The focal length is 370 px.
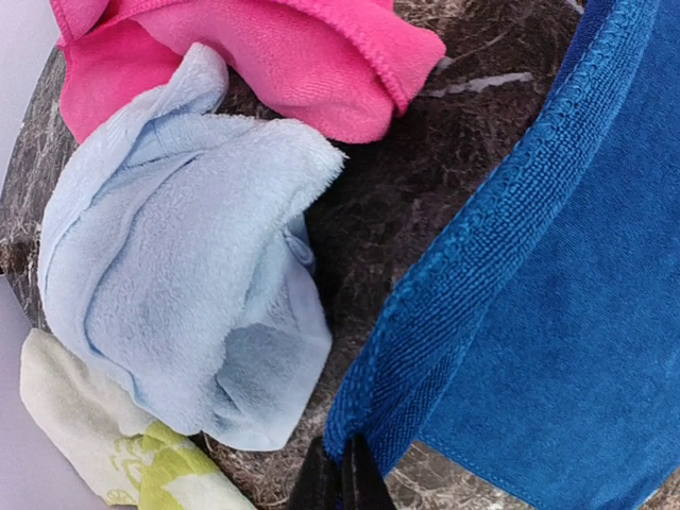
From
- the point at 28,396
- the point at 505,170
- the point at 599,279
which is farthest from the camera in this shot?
the point at 28,396

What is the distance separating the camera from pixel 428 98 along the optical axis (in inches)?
5.98

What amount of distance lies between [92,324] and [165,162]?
0.083m

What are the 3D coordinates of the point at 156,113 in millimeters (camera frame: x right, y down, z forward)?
(-75, -61, 136)

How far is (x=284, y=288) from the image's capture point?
0.148 metres

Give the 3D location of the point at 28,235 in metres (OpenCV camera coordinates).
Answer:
(-0.290, -0.020, 0.265)

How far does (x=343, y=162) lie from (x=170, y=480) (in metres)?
0.229

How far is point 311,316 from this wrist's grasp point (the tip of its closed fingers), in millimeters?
64

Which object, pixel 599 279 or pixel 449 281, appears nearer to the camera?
pixel 449 281

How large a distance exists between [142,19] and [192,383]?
17.7cm

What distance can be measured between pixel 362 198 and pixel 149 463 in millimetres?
218

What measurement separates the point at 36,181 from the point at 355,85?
30.9 cm

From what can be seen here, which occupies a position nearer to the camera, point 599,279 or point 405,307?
point 405,307

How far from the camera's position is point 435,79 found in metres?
0.150

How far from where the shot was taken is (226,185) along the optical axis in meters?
0.138

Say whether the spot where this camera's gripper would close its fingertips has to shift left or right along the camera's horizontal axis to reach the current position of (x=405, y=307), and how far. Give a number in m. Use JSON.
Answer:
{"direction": "right", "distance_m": 0.020}

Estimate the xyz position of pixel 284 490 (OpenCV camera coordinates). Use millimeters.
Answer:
(-29, 145, 193)

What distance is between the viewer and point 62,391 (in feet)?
0.685

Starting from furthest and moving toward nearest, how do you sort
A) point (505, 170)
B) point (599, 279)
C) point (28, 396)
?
point (28, 396), point (599, 279), point (505, 170)

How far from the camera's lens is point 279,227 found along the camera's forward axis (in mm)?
152

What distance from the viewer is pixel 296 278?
0.492 ft

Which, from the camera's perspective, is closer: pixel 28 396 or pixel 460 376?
pixel 460 376

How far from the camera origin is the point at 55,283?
0.484ft

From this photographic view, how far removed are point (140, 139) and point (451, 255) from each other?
0.148 m

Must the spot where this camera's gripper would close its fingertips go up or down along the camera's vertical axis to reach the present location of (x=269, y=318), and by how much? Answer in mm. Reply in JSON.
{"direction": "up", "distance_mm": 28}

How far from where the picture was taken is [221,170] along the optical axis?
141mm

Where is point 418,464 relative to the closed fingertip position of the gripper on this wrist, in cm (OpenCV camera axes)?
(4.3, 5.5, 7.3)
